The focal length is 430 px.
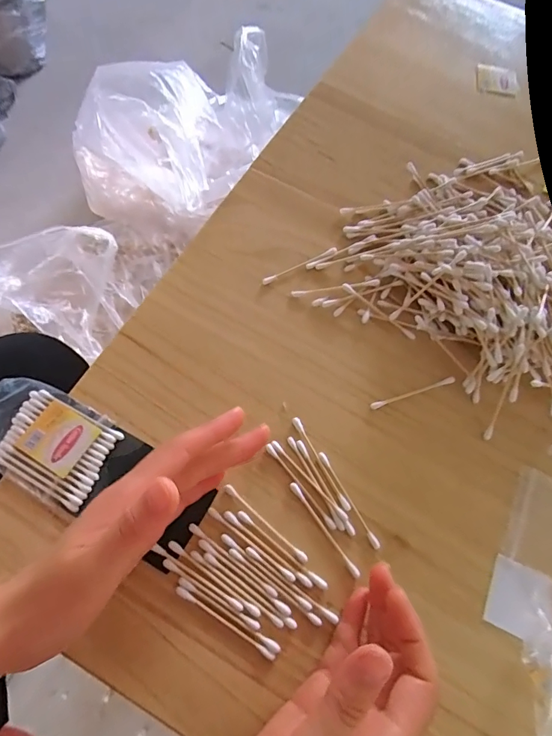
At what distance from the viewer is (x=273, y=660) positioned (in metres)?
0.259

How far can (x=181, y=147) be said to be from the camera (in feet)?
2.150

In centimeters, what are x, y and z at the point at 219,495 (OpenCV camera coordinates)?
(-3.9, 8.6, 29.1)

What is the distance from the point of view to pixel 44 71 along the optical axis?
1.153 meters

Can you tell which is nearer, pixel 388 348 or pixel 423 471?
pixel 423 471

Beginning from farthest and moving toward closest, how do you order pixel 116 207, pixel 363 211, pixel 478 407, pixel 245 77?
pixel 116 207 → pixel 245 77 → pixel 363 211 → pixel 478 407

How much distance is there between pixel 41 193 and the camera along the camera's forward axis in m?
1.050

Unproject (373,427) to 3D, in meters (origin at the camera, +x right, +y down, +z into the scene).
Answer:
(0.072, 0.044, 0.318)

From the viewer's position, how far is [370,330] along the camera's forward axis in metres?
0.343

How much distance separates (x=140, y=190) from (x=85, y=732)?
36.66 inches

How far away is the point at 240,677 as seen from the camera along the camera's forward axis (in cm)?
25.9

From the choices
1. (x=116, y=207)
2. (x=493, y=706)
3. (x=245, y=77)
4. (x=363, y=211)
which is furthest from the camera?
(x=116, y=207)

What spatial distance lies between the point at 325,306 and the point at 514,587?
233 millimetres

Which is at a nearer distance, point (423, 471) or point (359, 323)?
point (423, 471)

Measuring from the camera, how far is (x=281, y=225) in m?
0.378

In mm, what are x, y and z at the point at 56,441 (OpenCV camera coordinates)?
(-151, 50, 296)

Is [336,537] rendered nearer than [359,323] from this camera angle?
Yes

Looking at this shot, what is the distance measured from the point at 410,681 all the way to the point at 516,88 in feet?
1.792

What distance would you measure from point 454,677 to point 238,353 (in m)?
0.254

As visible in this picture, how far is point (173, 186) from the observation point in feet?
2.525

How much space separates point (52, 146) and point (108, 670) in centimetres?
116.4

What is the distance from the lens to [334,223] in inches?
15.09

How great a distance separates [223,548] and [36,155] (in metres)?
1.146
